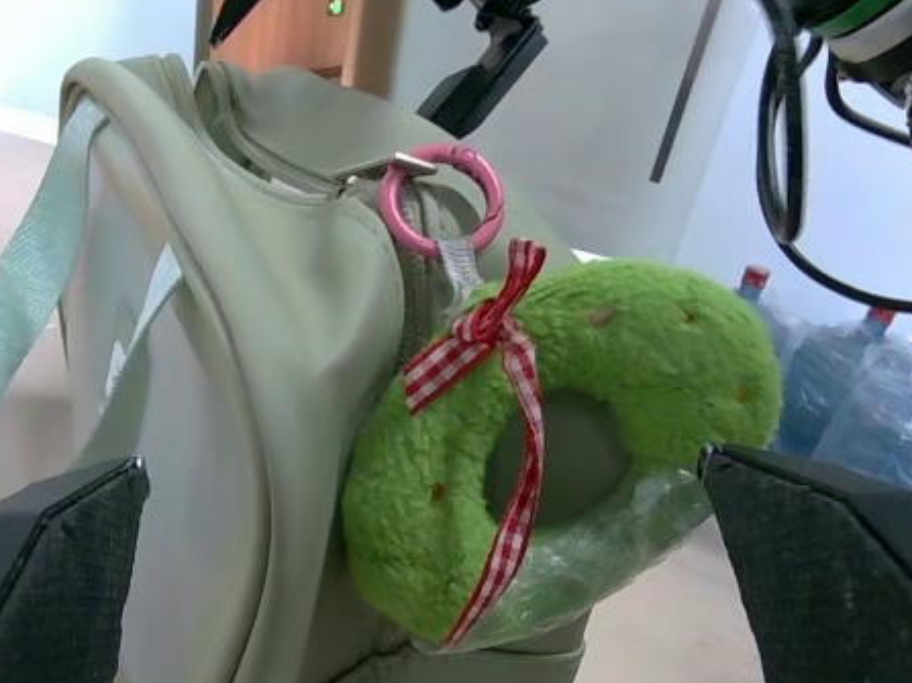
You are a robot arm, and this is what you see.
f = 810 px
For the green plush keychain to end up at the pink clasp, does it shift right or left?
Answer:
left
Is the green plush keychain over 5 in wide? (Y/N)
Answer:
N
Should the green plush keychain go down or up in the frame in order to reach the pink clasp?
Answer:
up
